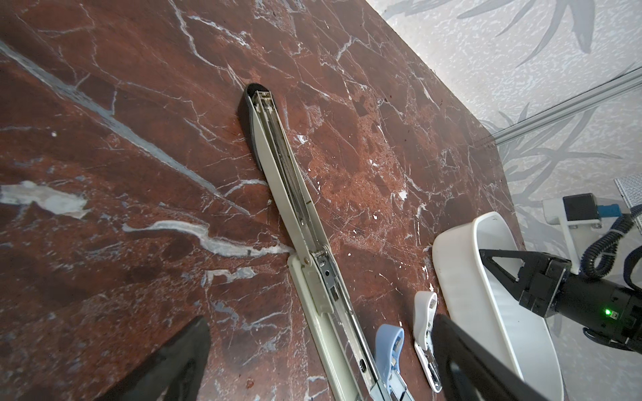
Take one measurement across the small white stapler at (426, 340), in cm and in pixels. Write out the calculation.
Actual span ≈ 10.1 cm
Edge pixels: (424, 291), (428, 382)
Span in pixels = √((428 − 424)² + (382 − 291)²) = 91 px
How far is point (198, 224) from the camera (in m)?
0.159
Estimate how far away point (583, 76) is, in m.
0.605
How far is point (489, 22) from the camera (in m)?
0.502
